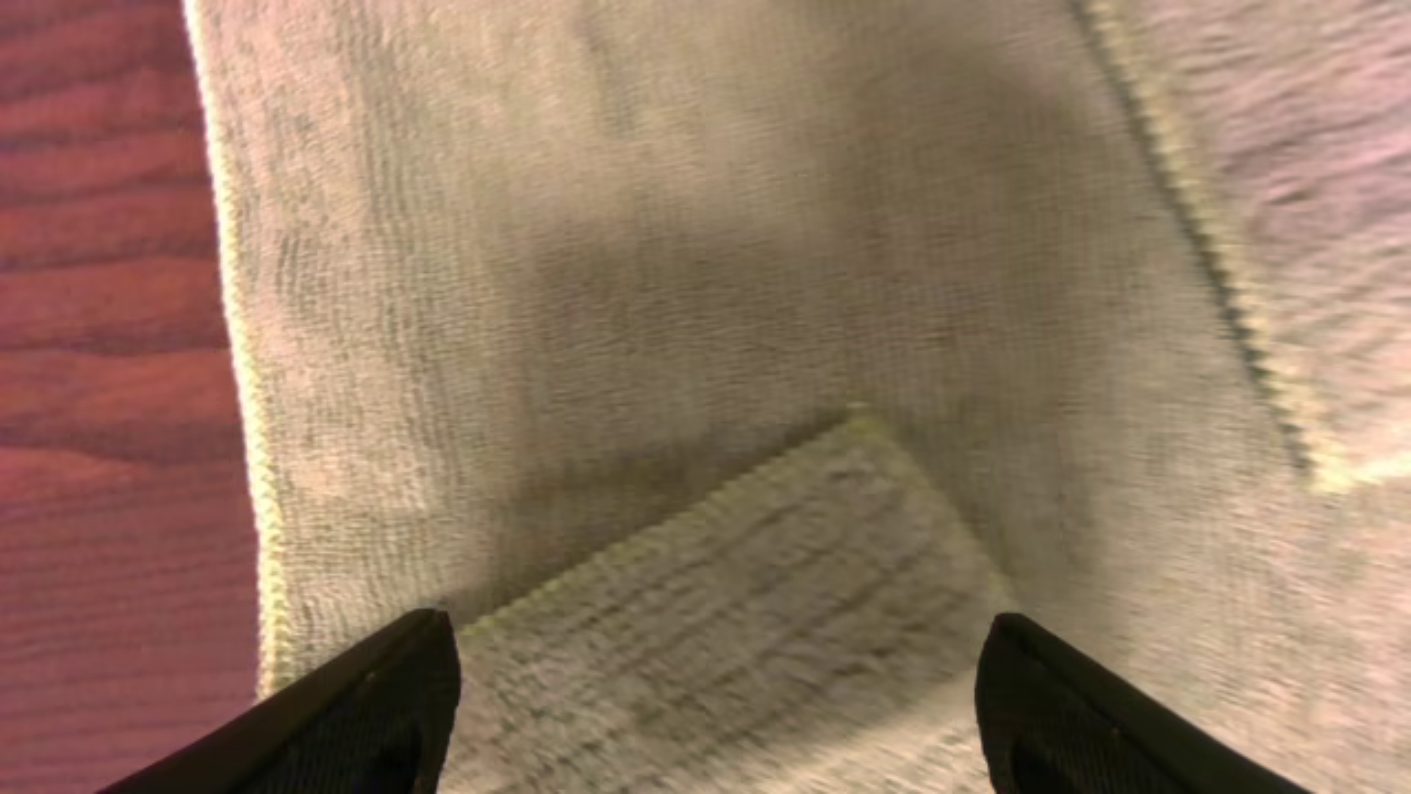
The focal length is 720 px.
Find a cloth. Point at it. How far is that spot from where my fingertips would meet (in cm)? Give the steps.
Where the fingertips would meet: at (705, 650), depth ≈ 9.5 cm
Cloth: at (625, 230), depth ≈ 11.9 cm
Forward = object depth − fingertip depth = 11.9 − 9.5 = 2.4 cm
Right of the fingertips ≈ -1.4 cm
Down from the fingertips ≈ -6.1 cm
Straight-line distance = √(forward² + right² + down²) = √(2.4² + (-1.4)² + (-6.1)²) = 6.7 cm
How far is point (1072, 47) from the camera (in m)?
0.11
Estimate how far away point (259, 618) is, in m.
0.12
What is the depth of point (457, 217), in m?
0.12
